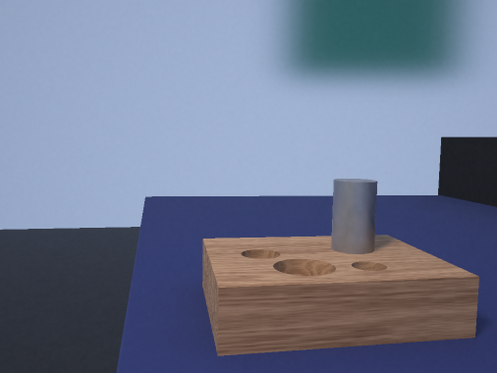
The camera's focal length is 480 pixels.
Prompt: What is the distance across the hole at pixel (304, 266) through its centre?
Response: 5.4 cm.

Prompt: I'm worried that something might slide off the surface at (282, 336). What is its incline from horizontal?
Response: 90°.

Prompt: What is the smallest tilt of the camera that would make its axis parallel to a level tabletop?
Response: 6°.

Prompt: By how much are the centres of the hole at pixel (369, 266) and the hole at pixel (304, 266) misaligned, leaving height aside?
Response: 5.8 cm.

